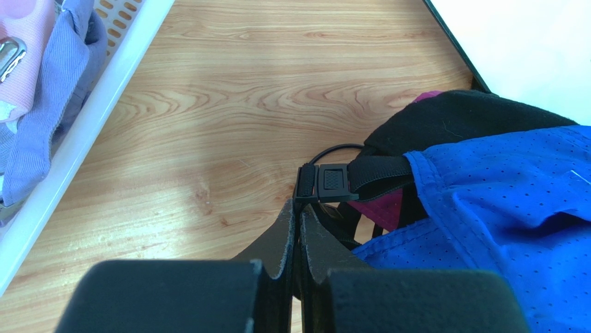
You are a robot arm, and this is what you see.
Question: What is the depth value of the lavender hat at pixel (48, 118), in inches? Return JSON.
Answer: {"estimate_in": 5.6}

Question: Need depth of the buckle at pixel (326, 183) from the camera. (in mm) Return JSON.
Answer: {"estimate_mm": 143}

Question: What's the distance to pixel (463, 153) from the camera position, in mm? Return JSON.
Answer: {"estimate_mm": 137}

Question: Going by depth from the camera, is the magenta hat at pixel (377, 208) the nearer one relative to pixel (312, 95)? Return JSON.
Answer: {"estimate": true}

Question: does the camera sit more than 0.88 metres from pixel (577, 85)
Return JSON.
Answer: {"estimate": false}

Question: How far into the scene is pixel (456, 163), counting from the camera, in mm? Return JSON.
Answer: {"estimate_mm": 134}

